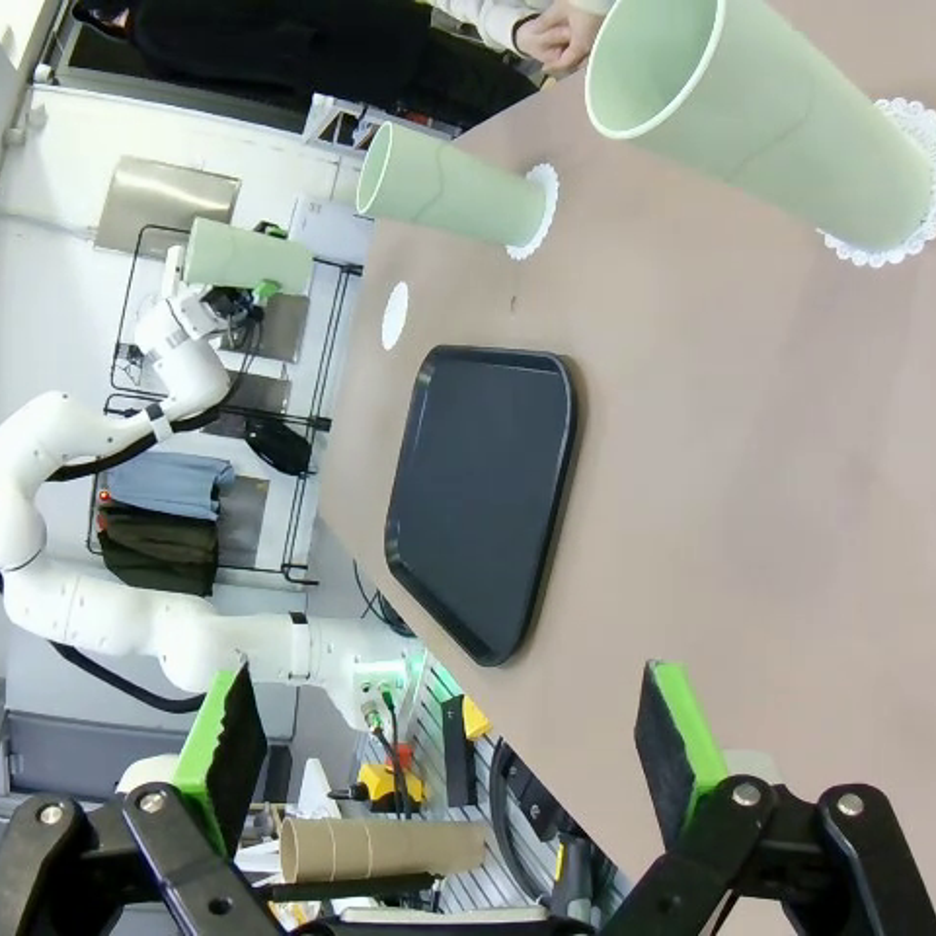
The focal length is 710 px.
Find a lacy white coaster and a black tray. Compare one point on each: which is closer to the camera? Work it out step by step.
Lacy white coaster: at (913, 117), depth ≈ 26.2 cm
Black tray: at (494, 414), depth ≈ 64.3 cm
Comparison: 26.2 < 64.3
Closer to the camera: lacy white coaster
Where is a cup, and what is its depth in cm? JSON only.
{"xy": [714, 86], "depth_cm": 20.0}
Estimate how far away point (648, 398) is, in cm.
45.0
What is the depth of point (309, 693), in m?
4.604
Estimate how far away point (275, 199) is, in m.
4.088
